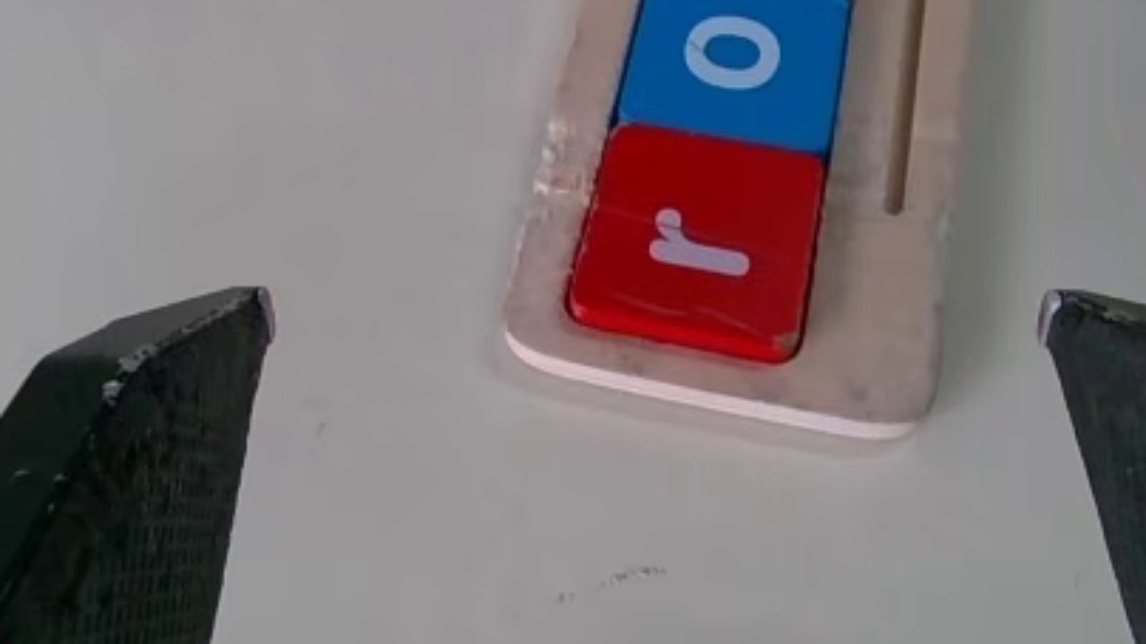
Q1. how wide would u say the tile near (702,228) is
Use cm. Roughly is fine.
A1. 3 centimeters

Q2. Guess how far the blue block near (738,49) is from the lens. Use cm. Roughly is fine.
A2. 16 centimeters

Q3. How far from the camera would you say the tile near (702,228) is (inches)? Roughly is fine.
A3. 6 inches

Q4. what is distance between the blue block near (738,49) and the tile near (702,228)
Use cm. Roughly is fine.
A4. 3 centimeters

